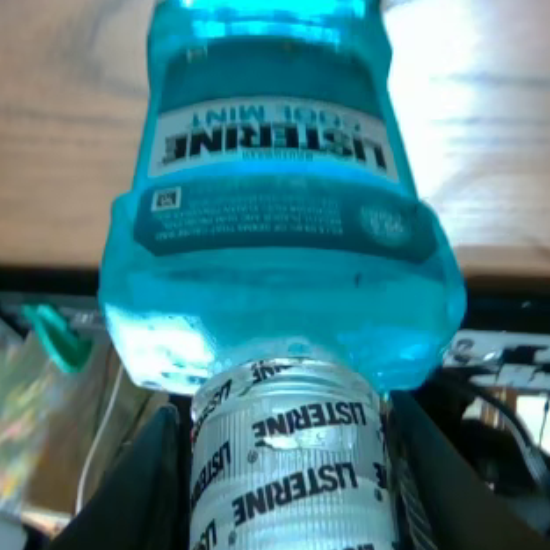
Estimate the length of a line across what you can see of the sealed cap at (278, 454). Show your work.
Real size ~ 2.7 cm
Edges: (192, 454), (389, 454)
Apparent size = 389 - 192 = 197 px
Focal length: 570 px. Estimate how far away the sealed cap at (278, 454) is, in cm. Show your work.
Distance = focal length * real size / apparent size = 570 * 2.7 / 197 = 7.8 cm
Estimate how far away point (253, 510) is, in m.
0.068
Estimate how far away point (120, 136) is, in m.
0.267
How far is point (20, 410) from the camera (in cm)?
148.7
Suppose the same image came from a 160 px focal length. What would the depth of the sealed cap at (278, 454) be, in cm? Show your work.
Distance = focal length * real size / apparent size = 160 * 2.7 / 197 = 2.2 cm
